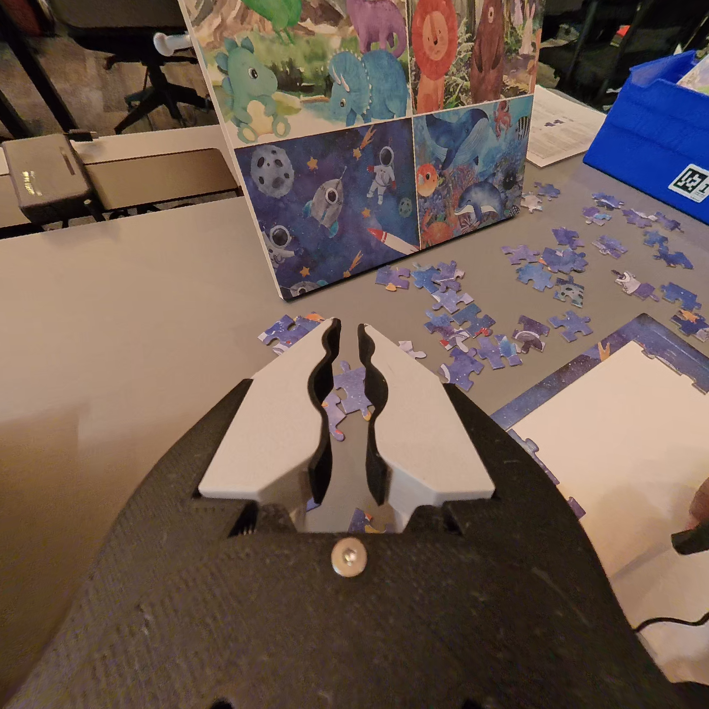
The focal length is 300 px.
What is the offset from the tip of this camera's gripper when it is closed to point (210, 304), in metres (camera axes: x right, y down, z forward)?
(-0.122, -0.028, 0.101)

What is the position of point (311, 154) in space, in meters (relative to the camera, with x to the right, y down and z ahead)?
(-0.032, -0.148, 0.221)

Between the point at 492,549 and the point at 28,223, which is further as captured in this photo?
the point at 28,223

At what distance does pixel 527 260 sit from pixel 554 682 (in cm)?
35.2

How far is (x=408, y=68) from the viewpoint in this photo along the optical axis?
23.1cm

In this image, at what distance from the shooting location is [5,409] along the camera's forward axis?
0.637 ft

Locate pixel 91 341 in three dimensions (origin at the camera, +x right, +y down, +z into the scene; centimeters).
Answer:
(-19.9, -1.0, 22.6)

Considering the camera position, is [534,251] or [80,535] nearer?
[80,535]

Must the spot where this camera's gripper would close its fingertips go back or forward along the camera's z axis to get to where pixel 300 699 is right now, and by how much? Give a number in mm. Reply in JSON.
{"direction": "back", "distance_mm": 116}

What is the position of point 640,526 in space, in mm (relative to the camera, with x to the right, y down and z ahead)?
(180, 108, 187)

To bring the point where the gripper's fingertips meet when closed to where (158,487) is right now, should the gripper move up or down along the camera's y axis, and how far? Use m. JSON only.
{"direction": "down", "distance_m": 0.043}

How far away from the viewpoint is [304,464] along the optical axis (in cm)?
6.9

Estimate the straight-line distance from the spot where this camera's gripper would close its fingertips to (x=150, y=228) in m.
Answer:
0.272

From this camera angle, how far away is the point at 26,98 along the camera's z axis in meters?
1.865

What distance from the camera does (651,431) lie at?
223mm

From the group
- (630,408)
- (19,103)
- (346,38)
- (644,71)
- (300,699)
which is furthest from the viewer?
(19,103)

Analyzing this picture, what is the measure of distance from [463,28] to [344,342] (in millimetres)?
269

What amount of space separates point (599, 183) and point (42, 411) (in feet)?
2.145

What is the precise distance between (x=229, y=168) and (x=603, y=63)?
7.610 feet

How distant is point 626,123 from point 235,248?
522 millimetres

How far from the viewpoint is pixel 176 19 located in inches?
47.87

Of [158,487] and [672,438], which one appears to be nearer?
[158,487]

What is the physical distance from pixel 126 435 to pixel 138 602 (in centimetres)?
18.3

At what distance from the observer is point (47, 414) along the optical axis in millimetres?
195

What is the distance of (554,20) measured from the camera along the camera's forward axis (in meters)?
1.805

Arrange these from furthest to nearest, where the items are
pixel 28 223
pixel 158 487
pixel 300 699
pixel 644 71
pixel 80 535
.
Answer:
1. pixel 644 71
2. pixel 28 223
3. pixel 80 535
4. pixel 158 487
5. pixel 300 699

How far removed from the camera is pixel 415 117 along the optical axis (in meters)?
0.249
